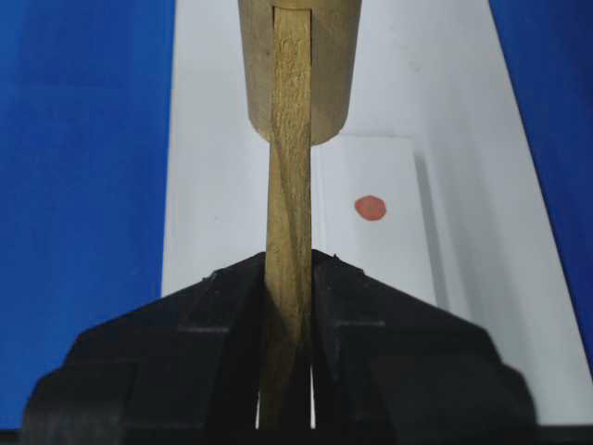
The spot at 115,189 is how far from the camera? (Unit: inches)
13.7 inches

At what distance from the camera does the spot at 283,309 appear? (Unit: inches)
4.8 inches

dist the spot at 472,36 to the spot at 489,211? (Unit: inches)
5.7 inches

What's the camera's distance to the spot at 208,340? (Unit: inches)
3.1 inches

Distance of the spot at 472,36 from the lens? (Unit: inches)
16.8 inches

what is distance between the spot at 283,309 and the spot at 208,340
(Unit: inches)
1.7 inches

